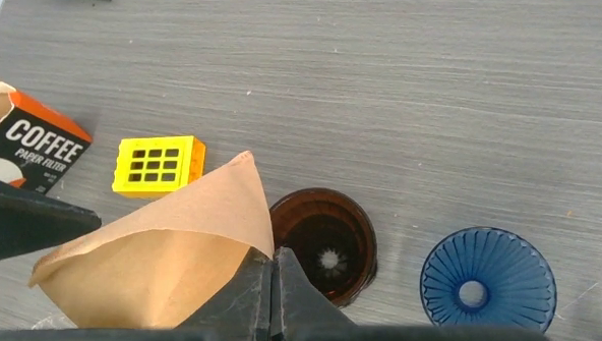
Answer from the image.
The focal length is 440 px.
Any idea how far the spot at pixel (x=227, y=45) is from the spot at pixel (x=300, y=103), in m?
About 0.133 meters apart.

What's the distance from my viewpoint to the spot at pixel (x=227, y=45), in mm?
Somewhere near 562 millimeters.

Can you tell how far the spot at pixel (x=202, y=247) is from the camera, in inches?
Its depth is about 6.2 inches.

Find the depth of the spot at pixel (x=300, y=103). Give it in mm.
Around 510 millimeters.

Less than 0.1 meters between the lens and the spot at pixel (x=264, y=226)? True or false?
False

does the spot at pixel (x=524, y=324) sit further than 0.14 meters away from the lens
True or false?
True

